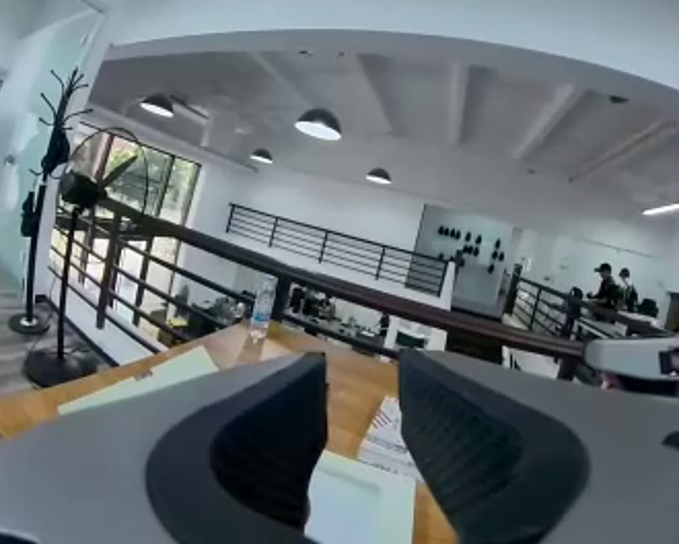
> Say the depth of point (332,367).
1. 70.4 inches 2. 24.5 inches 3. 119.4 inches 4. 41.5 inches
4
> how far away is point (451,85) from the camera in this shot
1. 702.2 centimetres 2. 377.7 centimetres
2
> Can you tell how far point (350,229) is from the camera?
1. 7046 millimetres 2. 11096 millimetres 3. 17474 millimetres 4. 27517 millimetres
1
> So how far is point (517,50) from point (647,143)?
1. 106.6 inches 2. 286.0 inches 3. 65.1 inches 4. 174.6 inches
4
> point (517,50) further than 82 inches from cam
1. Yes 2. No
2
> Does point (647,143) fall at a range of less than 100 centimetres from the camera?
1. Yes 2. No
2
